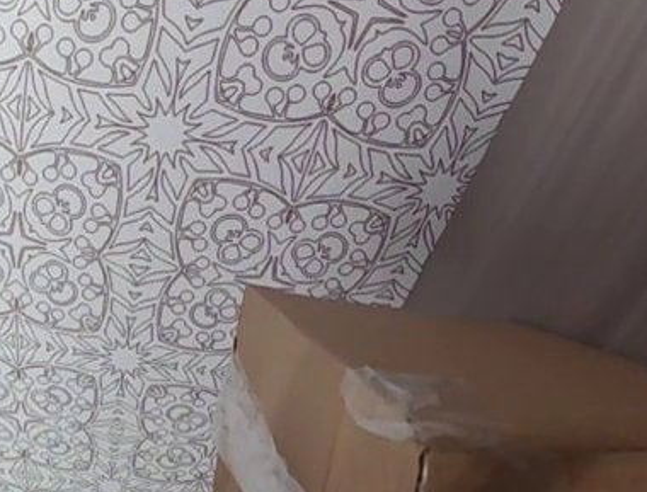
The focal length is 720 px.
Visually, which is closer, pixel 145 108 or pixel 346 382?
pixel 346 382

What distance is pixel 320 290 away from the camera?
1.948 ft

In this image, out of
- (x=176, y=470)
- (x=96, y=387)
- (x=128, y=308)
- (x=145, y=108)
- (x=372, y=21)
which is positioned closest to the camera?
(x=372, y=21)

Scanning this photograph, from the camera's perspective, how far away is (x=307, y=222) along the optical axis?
0.544 metres

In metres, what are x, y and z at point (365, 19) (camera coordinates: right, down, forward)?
(0.024, -0.143, 0.436)

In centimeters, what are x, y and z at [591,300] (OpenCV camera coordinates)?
(13.7, 2.8, 34.9)

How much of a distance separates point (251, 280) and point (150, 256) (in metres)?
0.085

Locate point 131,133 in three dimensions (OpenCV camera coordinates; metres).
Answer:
(-0.134, -0.077, 0.478)

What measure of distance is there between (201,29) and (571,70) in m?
0.228

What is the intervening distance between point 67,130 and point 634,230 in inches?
14.50

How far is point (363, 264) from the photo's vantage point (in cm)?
57.9

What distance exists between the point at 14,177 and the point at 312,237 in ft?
0.771

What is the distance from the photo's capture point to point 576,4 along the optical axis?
395mm

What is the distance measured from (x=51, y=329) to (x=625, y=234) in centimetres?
48.0

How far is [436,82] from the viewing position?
18.52 inches

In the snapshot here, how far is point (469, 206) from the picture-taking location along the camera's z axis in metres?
0.496

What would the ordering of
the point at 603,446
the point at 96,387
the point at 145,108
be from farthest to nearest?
the point at 96,387 → the point at 145,108 → the point at 603,446

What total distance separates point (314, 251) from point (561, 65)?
246mm

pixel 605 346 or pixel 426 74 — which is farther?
pixel 426 74

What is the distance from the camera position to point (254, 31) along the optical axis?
43.6 centimetres

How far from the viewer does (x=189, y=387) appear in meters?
0.663

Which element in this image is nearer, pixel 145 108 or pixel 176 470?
pixel 145 108

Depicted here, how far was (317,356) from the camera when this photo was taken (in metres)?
0.230
